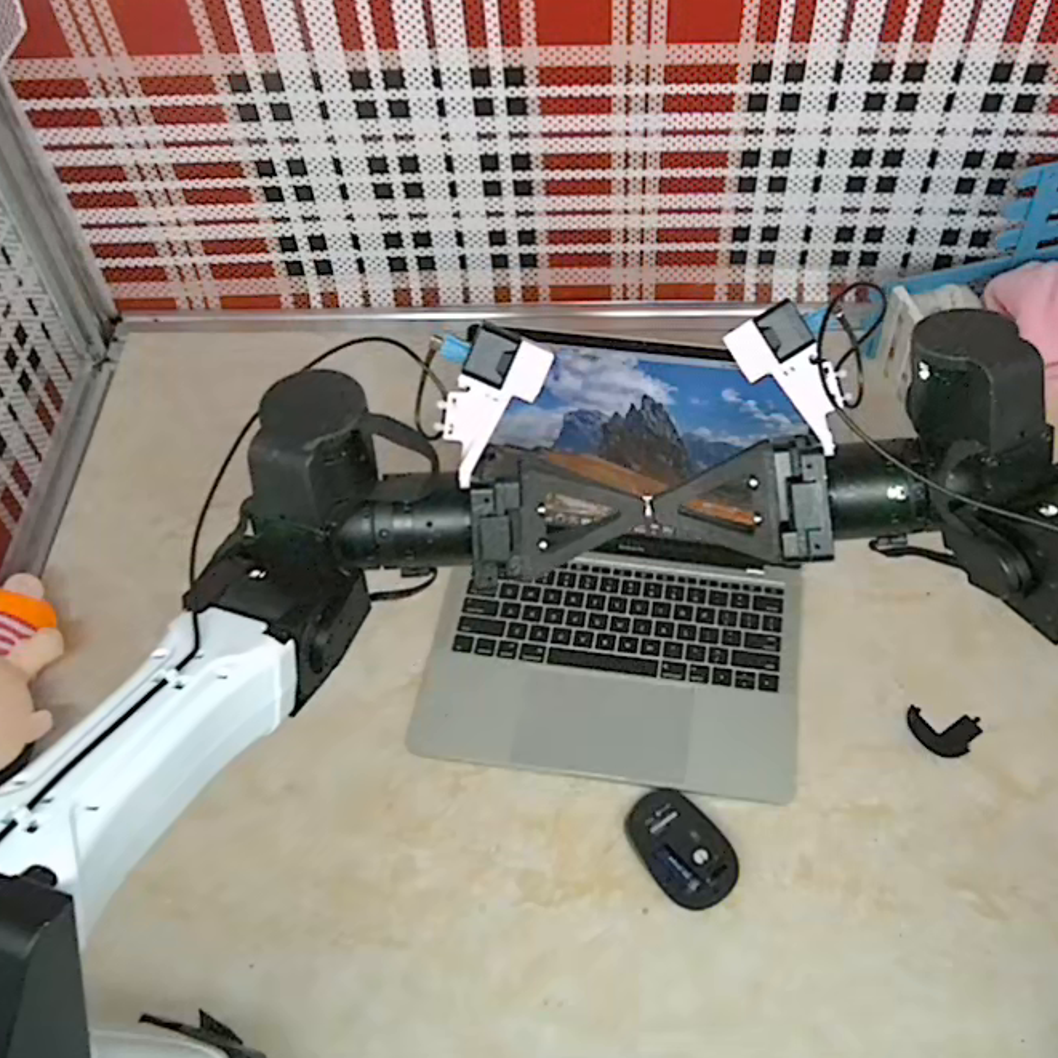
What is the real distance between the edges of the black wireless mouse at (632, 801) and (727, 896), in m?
0.096
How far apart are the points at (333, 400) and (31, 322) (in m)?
0.696
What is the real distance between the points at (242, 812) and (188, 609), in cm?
36.3
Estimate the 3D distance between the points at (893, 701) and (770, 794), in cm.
13.4
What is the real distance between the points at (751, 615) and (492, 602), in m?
0.223
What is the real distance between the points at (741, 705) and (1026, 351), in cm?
45.5
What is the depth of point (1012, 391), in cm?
60.4
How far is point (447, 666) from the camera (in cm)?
98.2
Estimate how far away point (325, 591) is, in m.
0.627
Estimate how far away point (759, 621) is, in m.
0.997
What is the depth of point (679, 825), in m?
0.869
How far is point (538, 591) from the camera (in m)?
1.020
